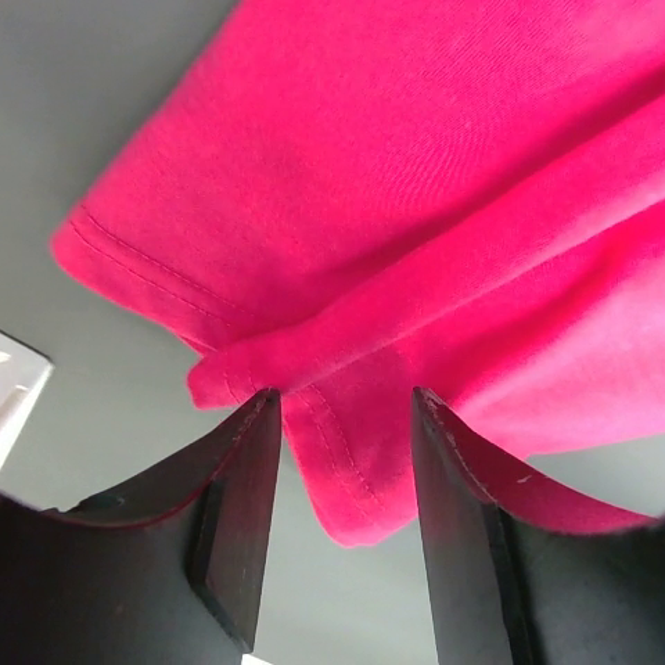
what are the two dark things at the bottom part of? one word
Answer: Gripper
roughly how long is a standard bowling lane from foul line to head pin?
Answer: It's 60 feet, or about 18.3 metres.
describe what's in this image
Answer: A bright pink piece of fabric with stitched hems lies folded on a grey surface, with two dark gripper fingers in front and part of a whitish object at the left edge.
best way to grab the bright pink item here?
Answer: Pinch a raised fold gently between the jaws and lift slowly so it doesn't slip or snag.
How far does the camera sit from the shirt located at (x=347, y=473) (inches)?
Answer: 6.7
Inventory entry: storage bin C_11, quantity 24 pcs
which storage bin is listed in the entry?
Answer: Bin C_11
